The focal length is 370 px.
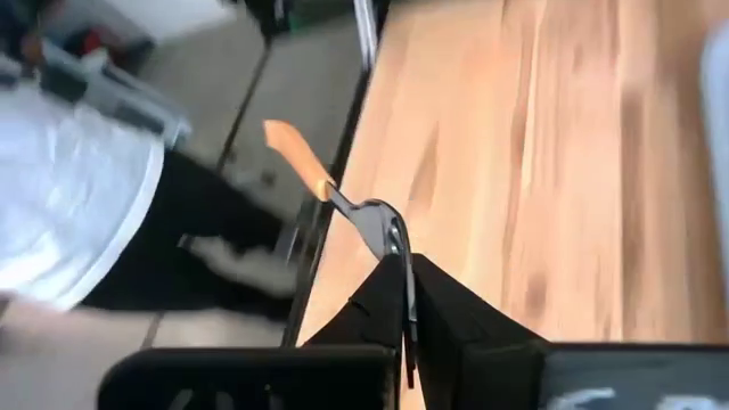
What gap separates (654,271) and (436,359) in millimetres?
319

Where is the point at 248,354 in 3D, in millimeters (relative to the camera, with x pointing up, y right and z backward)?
(-14, -12, -34)

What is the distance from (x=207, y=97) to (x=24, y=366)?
6.883ft

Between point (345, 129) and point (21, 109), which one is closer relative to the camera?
point (345, 129)

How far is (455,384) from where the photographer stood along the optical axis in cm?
6.2

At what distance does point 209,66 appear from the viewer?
2779mm

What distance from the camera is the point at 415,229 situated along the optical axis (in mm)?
420

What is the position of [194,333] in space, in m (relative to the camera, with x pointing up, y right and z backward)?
(-0.585, -0.809, -1.673)

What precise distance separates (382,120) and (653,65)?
12.08 inches

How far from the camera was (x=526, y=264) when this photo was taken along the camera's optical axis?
0.35m

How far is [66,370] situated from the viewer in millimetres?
2119

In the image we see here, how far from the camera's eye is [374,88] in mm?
547

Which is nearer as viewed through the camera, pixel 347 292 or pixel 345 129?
pixel 347 292

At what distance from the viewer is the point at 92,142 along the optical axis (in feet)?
2.33

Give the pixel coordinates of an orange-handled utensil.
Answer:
(304, 158)

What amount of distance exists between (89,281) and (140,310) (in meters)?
0.16

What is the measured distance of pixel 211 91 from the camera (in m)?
2.60

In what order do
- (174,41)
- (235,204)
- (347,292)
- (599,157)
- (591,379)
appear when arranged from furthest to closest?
1. (174,41)
2. (235,204)
3. (347,292)
4. (599,157)
5. (591,379)
